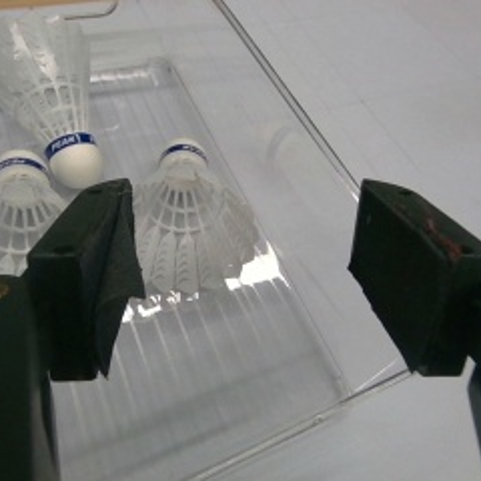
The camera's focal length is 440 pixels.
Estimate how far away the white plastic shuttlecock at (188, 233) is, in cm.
21.6
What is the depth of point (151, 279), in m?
0.211
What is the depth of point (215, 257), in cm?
21.6
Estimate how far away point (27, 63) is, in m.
0.210
